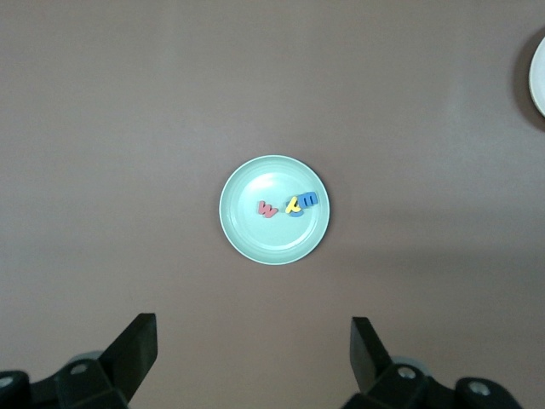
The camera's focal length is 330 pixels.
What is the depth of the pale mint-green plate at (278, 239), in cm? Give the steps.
True span ≈ 20.0 cm
Edges: (219, 210), (329, 210)
Span in the image = 329 - 219 = 110 px
Distance from the camera = focal length × true span / span in the image = 330 × 20.0 / 110 = 60.0 cm
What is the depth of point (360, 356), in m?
0.133
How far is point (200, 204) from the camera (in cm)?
63.4
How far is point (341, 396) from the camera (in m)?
0.647
